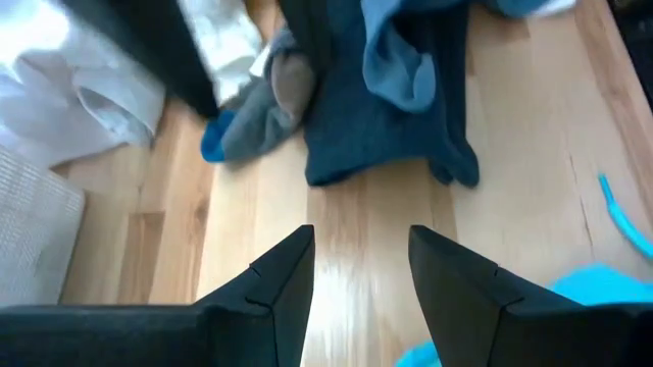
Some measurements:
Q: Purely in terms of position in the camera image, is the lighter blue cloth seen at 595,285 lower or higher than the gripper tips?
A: The lighter blue cloth seen at 595,285 is lower in the camera image.
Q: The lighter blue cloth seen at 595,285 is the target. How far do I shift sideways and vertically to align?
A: Roughly 130 mm right and 52 mm down.
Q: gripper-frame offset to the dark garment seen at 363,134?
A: Head 10 mm right, 18 mm up and 99 mm forward.
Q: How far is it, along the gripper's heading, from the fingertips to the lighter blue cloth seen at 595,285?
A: The lighter blue cloth seen at 595,285 is 49 mm ahead.
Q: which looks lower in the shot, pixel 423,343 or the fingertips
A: In the shot, pixel 423,343 appears lower than the fingertips.
